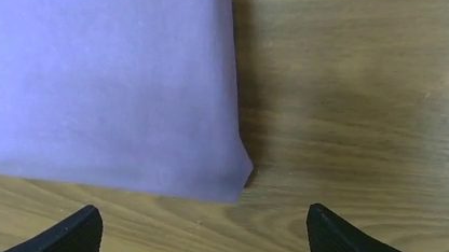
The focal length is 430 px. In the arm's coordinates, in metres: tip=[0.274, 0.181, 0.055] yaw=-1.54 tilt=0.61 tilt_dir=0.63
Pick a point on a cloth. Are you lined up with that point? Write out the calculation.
Cloth: pixel (51, 33)
Where the gripper would land if it went straight down: (225, 188)
Error right in the image ≈ -0.073 m
Error up in the image ≈ 0.059 m
Image right, in the arm's axes = (cos(yaw), sin(yaw)) = (cos(-1.54), sin(-1.54)) = (0.031, -1.000)
Image up, in the arm's axes = (-sin(yaw), cos(yaw)) = (1.000, 0.031)
Move = error right × image right + error up × image up = -0.073 × (0.031, -1.000) + 0.059 × (1.000, 0.031) = (0.057, 0.075) m
Target = tip + move = (0.274, 0.181) + (0.057, 0.075) = (0.331, 0.256) m
Distance to move = √(0.057² + 0.075²) = 0.094 m
Lined up (within 0.02 m)? 0.094 ≥ 0.02, so no
